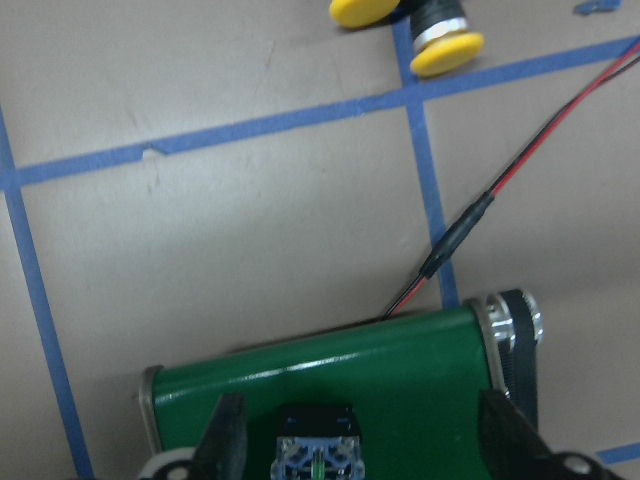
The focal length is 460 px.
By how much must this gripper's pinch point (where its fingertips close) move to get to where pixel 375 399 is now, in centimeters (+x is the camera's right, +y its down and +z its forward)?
(1.1, 1.4, 4.9)

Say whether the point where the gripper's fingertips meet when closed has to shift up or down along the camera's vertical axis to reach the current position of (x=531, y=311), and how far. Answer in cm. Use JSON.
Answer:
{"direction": "up", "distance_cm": 2.6}

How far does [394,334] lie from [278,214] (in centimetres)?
10.4

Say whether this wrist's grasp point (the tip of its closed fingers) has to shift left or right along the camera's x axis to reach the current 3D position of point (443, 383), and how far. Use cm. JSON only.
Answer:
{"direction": "right", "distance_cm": 4.2}

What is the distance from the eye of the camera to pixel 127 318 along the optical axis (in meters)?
0.278

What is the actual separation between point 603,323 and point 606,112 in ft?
0.414

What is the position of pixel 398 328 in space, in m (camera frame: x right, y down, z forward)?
(0.035, 0.040, 0.213)

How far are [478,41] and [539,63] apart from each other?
0.057 meters

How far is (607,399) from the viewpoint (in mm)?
286

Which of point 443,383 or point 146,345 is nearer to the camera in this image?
point 443,383

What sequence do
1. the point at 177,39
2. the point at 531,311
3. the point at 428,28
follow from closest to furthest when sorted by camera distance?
the point at 531,311
the point at 428,28
the point at 177,39

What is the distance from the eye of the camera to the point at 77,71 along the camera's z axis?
266mm

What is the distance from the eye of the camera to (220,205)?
273 millimetres

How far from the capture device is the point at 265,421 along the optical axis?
20.9 cm

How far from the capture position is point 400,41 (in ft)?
0.876

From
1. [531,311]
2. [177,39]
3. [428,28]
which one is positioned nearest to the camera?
[531,311]

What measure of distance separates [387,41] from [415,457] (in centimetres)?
22.1

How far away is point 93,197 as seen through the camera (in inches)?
10.70

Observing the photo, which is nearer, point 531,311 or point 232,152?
point 531,311

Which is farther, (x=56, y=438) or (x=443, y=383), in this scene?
(x=56, y=438)

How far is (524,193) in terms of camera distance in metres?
0.275

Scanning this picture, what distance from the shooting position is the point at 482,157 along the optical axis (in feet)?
0.895

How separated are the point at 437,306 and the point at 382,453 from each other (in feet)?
0.324

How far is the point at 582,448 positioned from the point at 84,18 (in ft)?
1.291

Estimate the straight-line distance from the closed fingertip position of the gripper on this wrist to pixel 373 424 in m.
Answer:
0.057

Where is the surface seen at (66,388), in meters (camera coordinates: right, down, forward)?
(-0.156, 0.089, 0.281)

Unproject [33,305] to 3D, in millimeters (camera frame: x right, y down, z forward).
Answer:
(-173, 38, 277)
